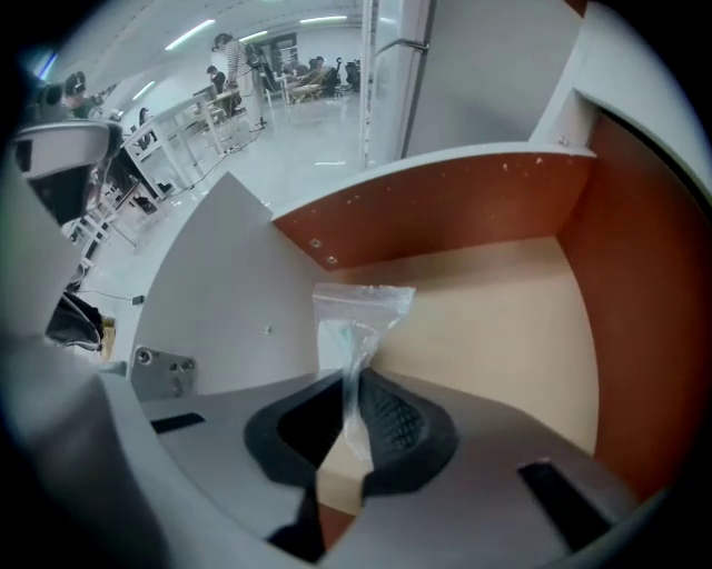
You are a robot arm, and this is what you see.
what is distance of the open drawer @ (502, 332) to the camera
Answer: 11.2 centimetres.
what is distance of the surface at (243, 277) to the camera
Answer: 11.2 centimetres.
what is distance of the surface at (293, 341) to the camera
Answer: 14.9 centimetres.
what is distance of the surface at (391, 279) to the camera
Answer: 17.2 centimetres.
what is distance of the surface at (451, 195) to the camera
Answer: 9.9 centimetres.
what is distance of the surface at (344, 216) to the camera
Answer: 12.8 centimetres.
